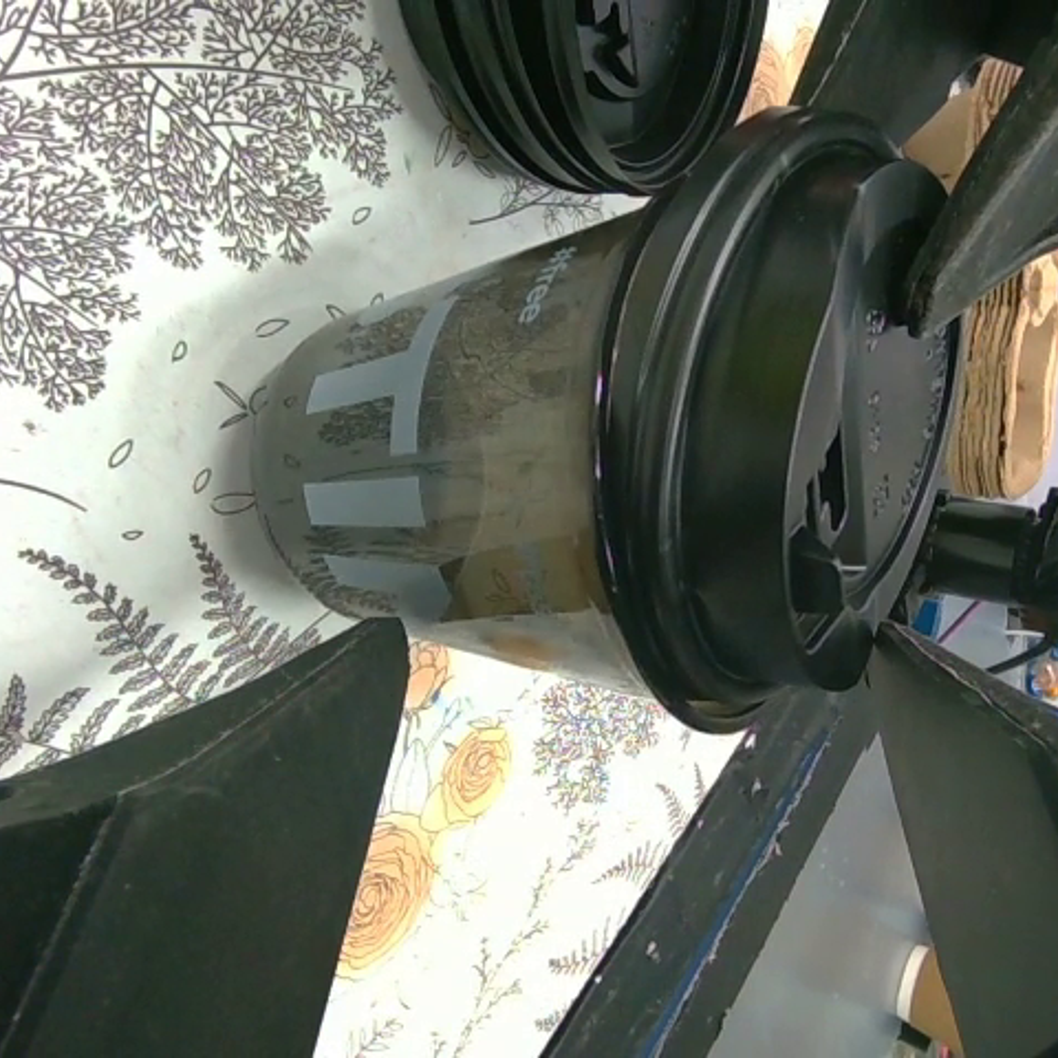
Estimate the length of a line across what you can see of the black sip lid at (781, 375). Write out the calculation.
Real span ~ 8.9 cm
Opposite edges: (723, 729), (825, 113)
Span in pixels = sqrt((825 - 723)**2 + (729 - 113)**2) = 624 px
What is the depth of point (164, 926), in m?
0.076
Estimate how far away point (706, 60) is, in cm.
22.1
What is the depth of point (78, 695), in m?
0.152
